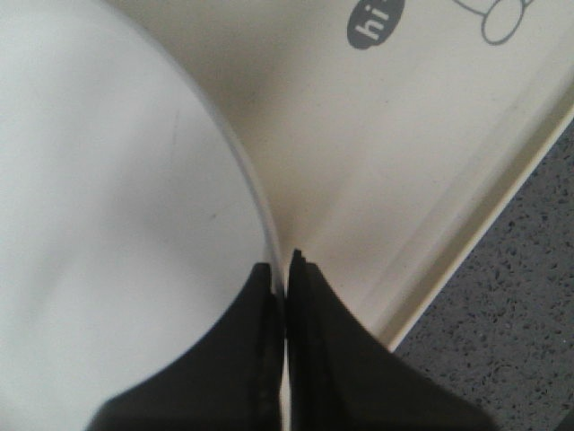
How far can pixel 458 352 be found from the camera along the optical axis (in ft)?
0.633

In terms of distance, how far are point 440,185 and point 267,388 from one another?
0.136 meters

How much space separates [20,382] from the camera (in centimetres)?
20.0

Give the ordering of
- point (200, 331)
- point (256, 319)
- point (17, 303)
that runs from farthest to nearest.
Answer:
1. point (17, 303)
2. point (200, 331)
3. point (256, 319)

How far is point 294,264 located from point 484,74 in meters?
0.120

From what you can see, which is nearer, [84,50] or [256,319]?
[256,319]

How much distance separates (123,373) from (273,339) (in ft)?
0.396

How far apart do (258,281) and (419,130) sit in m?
0.108

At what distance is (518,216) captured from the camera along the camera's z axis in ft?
0.615

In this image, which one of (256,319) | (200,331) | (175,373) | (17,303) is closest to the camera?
(175,373)

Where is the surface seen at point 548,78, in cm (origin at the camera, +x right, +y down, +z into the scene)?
(10.6, -4.8, 18.1)

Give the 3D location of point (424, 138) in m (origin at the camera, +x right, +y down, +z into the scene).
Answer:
(0.057, -0.024, 0.184)

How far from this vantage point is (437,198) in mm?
186

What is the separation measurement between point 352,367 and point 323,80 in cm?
13.5

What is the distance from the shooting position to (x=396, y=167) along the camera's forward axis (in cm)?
18.5

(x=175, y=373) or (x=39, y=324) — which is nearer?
(x=175, y=373)

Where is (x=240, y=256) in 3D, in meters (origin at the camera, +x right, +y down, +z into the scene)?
(-0.019, 0.024, 0.173)

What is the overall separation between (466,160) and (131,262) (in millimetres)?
148

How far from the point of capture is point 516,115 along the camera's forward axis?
0.183 meters

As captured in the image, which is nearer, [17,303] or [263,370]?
[263,370]

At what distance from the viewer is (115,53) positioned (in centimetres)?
18.0

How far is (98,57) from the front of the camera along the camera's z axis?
0.181 m

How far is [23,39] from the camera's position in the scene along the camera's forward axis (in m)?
0.181
